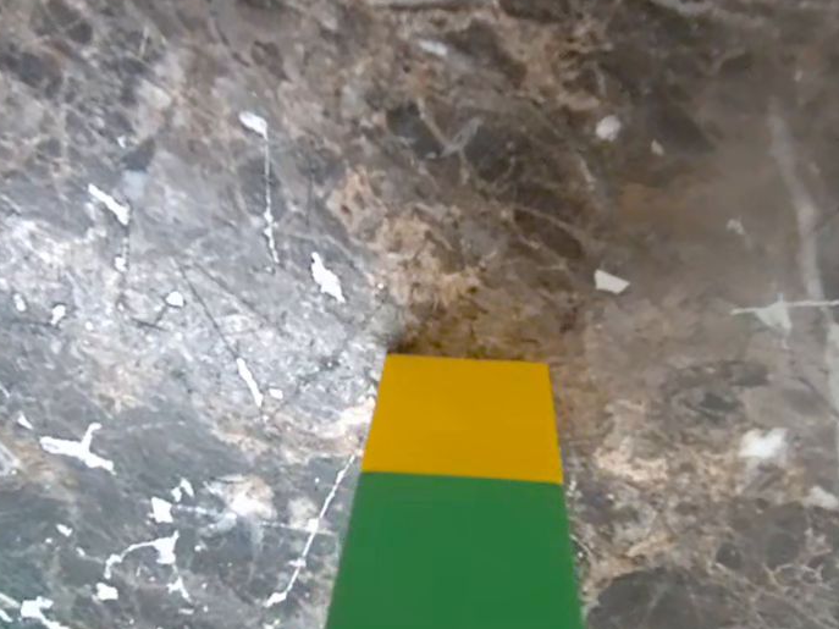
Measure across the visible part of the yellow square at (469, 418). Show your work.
Actual size ≈ 3.1 cm
Opposite edges: (373, 412), (555, 424)
Size in pixels = √((555 - 373)² + (424 - 412)²) = 182 px
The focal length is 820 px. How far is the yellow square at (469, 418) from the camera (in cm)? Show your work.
Depth = focal length · actual size / size in pixels = 820 · 3.1 / 182 = 14.0 cm
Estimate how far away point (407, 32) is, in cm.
13.6
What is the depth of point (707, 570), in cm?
17.9
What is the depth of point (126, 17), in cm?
13.7
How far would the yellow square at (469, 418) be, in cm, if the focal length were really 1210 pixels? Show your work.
Depth = focal length · actual size / size in pixels = 1210 · 3.1 / 182 = 20.6 cm
